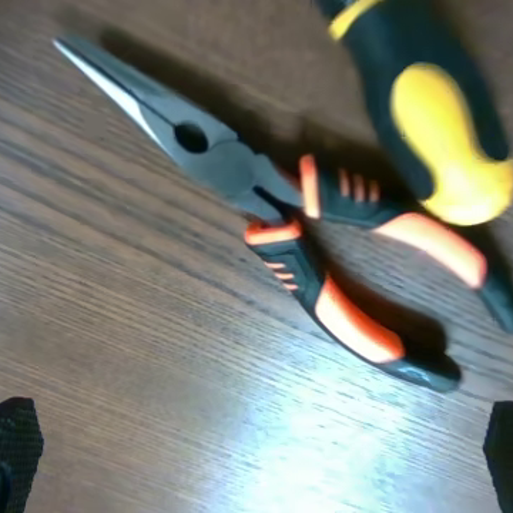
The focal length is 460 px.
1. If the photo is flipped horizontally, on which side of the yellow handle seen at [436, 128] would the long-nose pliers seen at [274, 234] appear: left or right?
right
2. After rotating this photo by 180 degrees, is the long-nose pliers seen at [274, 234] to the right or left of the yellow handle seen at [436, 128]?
right
